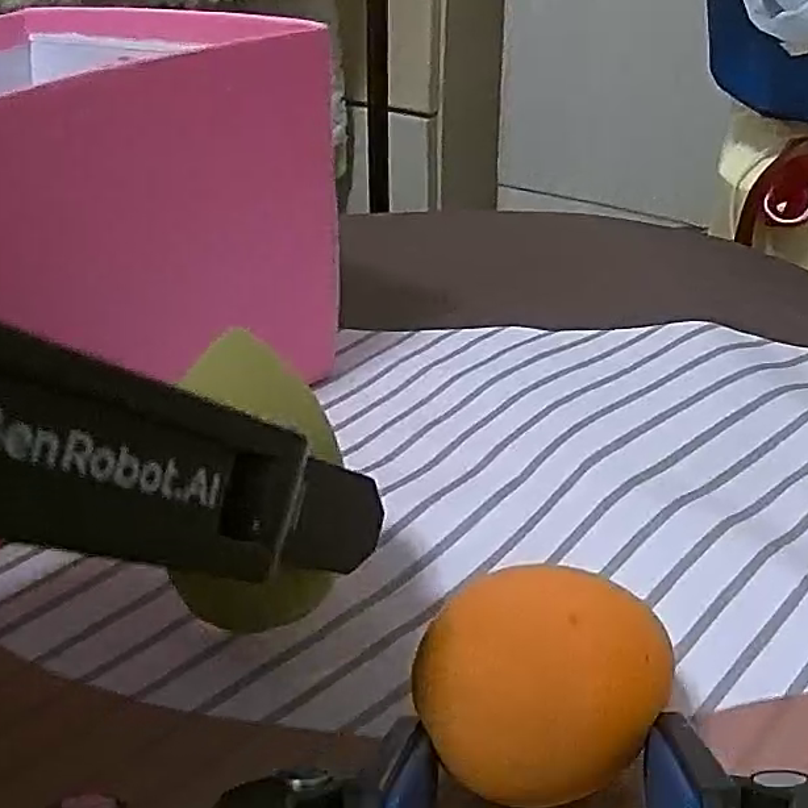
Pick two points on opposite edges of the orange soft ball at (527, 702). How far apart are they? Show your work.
Physical span ≈ 3.7 cm
Opposite edges: (474, 795), (600, 577)
Apparent span = sqrt((600 - 474)^2 + (795 - 577)^2) = 252 px
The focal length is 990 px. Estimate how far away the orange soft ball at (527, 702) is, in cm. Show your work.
Distance from the camera = focal length * physical span / apparent span = 990 * 3.7 / 252 = 14.5 cm
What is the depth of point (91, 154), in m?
0.201
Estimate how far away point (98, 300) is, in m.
0.221
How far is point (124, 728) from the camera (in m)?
0.183
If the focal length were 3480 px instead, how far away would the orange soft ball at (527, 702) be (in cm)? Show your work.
Distance from the camera = focal length * physical span / apparent span = 3480 * 3.7 / 252 = 51.1 cm
